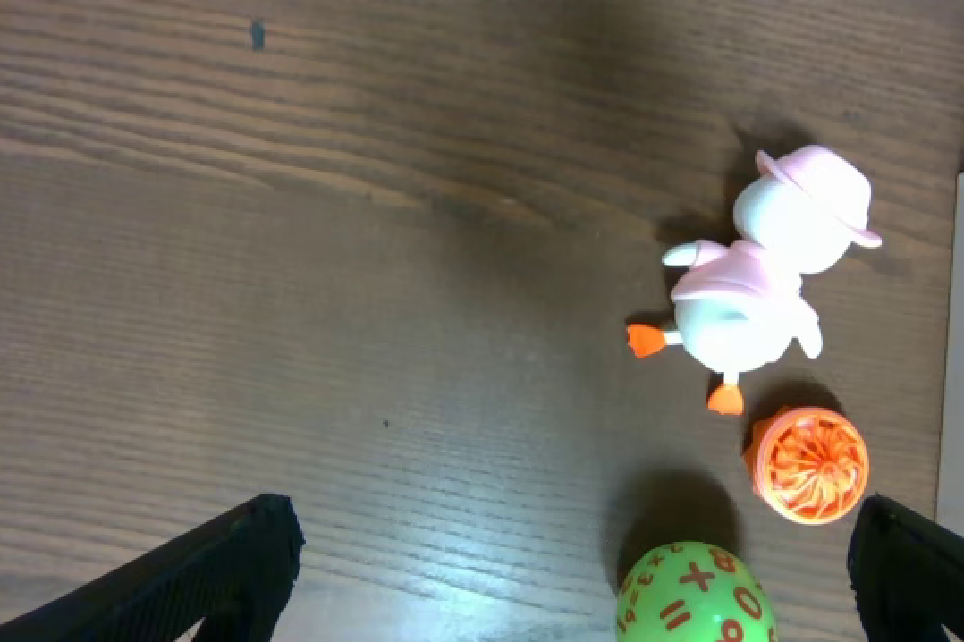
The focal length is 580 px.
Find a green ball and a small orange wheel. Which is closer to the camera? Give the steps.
Green ball: pixel (693, 598), depth ≈ 21.9 cm
Small orange wheel: pixel (807, 458), depth ≈ 25.7 cm
Depths: 21.9 < 25.7
Closer to the camera: green ball
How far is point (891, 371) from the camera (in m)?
0.29
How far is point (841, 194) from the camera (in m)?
0.24
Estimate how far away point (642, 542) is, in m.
0.28
